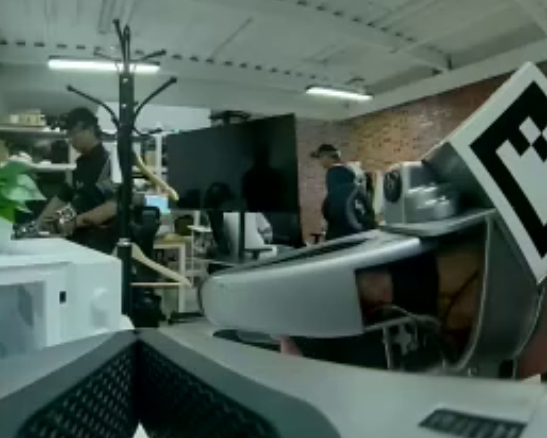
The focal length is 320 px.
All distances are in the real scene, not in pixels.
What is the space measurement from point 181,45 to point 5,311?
3686 mm

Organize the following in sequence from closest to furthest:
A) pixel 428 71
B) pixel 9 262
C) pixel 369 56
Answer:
pixel 9 262 → pixel 369 56 → pixel 428 71

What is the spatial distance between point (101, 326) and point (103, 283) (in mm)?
84

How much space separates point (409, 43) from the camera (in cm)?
401.8

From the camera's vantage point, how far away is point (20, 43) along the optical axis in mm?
2549

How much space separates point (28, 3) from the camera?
1.901m

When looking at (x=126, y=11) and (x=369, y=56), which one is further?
(x=369, y=56)

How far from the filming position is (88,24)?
8.288ft

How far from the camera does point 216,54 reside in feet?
12.369

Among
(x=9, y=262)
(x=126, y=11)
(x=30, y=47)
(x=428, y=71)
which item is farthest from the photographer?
(x=428, y=71)

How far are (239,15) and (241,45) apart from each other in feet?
2.395

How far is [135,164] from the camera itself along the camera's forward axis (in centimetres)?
95.1

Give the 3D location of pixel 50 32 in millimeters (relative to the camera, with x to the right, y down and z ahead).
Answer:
(-2270, -2036, 2502)

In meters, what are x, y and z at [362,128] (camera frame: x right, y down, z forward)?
(1.587, -1.502, 5.702)

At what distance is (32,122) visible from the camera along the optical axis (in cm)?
270.6

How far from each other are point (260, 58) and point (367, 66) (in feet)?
5.412

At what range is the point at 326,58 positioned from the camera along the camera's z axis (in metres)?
4.272

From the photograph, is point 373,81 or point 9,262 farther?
point 373,81

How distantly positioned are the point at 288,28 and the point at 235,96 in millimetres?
1308

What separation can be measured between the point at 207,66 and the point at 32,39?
2.258 metres

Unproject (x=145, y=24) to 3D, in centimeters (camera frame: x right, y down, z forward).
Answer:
(-117.9, -201.0, 273.9)

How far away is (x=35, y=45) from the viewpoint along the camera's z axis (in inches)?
105.14

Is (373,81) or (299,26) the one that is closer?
(299,26)
